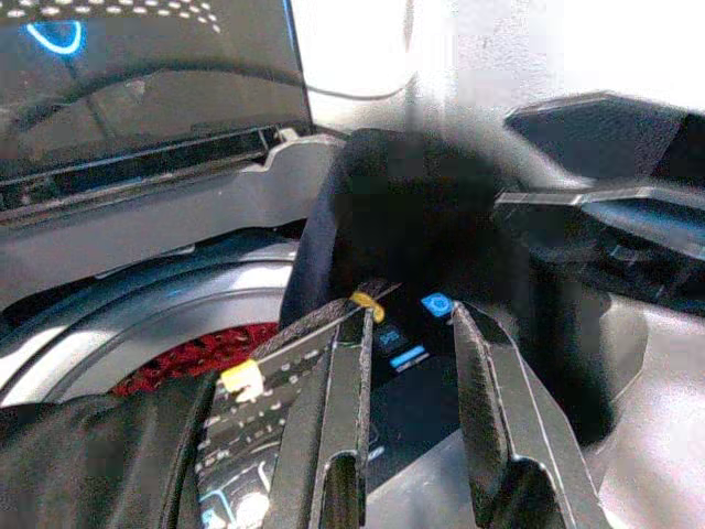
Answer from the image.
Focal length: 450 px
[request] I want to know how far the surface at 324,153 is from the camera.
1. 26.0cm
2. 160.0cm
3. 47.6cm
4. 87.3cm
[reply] 3
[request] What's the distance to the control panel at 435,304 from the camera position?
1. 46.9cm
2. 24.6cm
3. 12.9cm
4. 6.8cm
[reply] 2
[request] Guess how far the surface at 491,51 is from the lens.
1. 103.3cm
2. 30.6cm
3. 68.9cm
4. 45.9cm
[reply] 3
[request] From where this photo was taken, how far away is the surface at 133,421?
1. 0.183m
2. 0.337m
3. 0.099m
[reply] 1
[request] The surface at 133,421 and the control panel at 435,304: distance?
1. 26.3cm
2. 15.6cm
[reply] 2
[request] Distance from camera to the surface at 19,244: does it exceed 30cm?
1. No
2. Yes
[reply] 2
